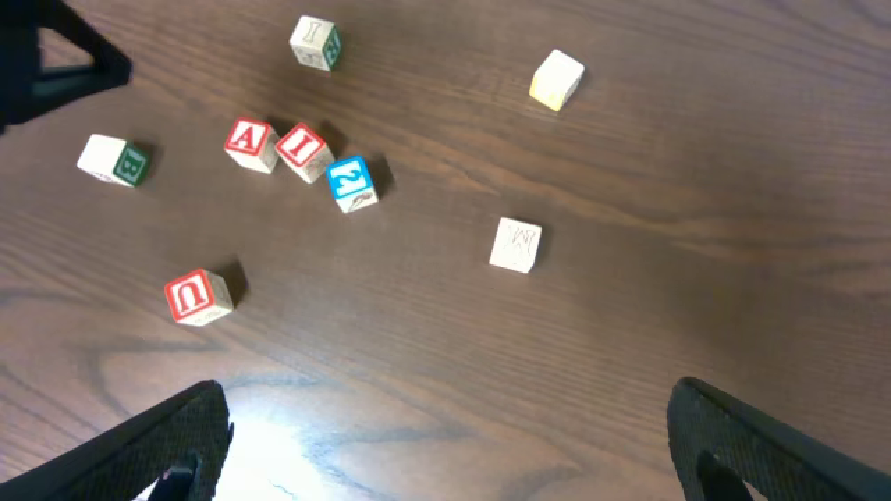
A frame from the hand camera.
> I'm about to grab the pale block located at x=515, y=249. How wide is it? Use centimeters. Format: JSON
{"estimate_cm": 3.0}
